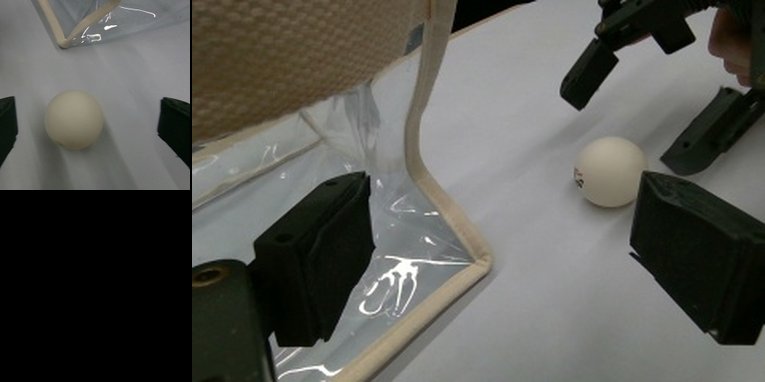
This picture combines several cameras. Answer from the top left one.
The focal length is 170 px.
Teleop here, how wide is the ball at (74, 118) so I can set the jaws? 3.8cm
